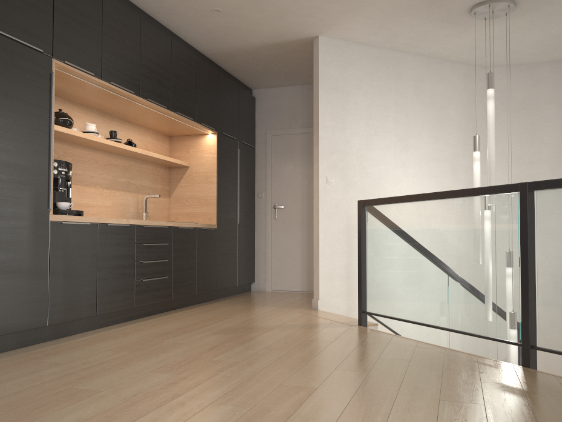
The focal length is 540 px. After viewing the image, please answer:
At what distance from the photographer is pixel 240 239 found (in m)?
6.67

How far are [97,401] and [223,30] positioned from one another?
3899 mm

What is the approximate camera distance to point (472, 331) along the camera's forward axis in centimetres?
328

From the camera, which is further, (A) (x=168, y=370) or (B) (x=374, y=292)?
(B) (x=374, y=292)

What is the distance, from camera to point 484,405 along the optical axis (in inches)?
88.2

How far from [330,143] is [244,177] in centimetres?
177

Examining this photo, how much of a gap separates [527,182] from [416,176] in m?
2.90

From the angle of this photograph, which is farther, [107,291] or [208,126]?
[208,126]

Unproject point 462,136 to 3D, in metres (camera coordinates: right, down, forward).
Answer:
(2.06, -0.84, 6.16)

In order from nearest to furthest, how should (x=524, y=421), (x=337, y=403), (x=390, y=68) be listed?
1. (x=524, y=421)
2. (x=337, y=403)
3. (x=390, y=68)

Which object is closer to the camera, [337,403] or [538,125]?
[337,403]

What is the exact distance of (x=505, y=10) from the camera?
472cm

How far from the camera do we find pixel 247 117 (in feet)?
22.8

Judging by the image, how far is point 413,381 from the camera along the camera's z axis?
262 centimetres

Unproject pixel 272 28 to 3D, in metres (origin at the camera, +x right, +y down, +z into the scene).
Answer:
(-0.09, -1.74, 5.17)

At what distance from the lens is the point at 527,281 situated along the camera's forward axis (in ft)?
9.58

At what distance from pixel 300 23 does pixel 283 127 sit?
2173 mm

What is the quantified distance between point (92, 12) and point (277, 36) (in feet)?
6.40

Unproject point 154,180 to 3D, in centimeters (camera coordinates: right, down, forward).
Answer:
(-139, -33, 588)

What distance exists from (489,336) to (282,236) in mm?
4072

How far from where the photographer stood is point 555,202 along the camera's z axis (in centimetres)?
281

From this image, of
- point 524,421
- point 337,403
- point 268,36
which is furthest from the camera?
point 268,36

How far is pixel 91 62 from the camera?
397cm
